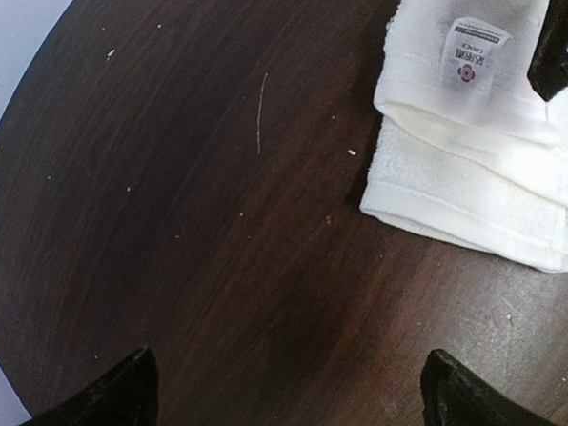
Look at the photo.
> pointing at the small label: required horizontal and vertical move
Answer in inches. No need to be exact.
right: 4; up: 4
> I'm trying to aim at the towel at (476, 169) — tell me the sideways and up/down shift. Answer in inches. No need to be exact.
right: 4; up: 2
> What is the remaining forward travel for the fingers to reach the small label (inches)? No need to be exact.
4
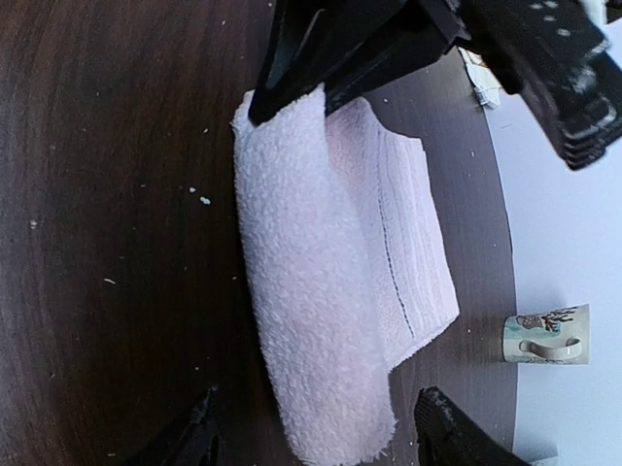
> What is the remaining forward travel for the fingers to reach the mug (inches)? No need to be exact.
8
